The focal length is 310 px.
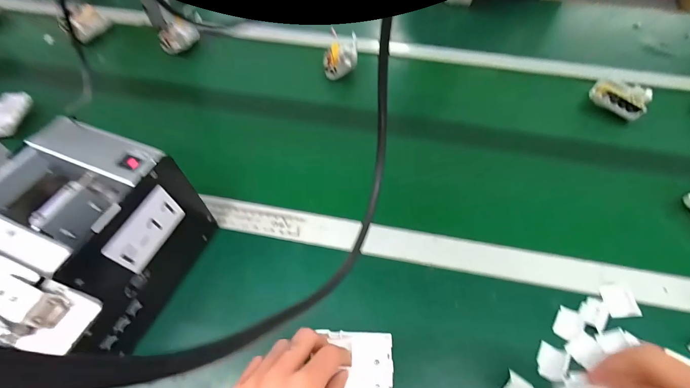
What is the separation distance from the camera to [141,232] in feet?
0.924

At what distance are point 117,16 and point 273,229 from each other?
61.9 centimetres

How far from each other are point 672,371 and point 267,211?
0.390 meters

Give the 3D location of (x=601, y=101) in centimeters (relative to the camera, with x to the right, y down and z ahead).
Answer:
(44.1, -16.0, 53.6)

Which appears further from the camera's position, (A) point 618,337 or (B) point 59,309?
(A) point 618,337

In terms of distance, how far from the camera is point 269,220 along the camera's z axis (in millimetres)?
412

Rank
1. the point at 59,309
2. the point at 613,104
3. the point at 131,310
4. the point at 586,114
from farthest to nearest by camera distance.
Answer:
the point at 586,114 → the point at 613,104 → the point at 131,310 → the point at 59,309

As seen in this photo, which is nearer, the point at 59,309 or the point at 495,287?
the point at 59,309

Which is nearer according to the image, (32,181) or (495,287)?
(32,181)

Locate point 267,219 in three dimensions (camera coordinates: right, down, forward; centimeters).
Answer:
(-10.3, 3.3, 41.3)

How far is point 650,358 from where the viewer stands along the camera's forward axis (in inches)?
8.15

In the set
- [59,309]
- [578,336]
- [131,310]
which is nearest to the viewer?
[59,309]

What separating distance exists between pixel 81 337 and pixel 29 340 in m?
0.038

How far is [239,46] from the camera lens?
679 millimetres

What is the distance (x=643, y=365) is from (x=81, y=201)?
0.459 m

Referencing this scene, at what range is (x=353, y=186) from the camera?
58.4 centimetres

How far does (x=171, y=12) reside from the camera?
0.652 m

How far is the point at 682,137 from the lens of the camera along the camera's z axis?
1.912 ft

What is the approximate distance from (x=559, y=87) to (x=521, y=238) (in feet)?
0.984

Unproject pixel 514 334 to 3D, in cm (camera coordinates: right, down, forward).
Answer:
(18.6, 15.3, 34.0)

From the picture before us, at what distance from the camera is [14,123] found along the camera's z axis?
47.4cm

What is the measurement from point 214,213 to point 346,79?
37.2 centimetres

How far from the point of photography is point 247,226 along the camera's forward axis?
407mm
